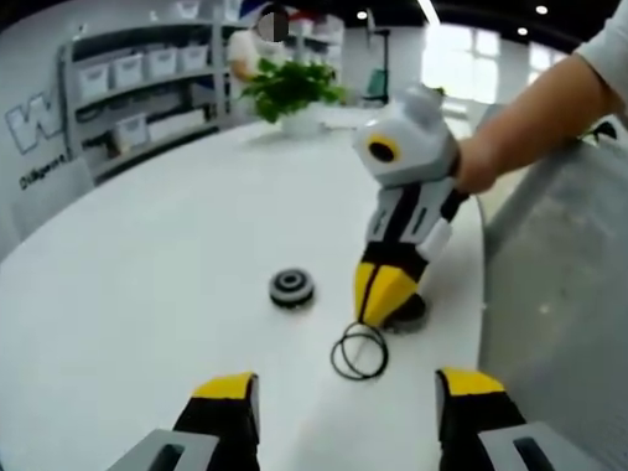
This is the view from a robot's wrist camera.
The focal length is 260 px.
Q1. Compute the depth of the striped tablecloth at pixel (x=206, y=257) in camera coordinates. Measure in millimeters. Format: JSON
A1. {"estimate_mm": null}

Q2. Can the camera see the table right now? Format: JSON
A2. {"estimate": true}

Q3. Is the point at (x=427, y=371) more distant from the camera than 400 mm? Format: JSON
A3. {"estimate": false}

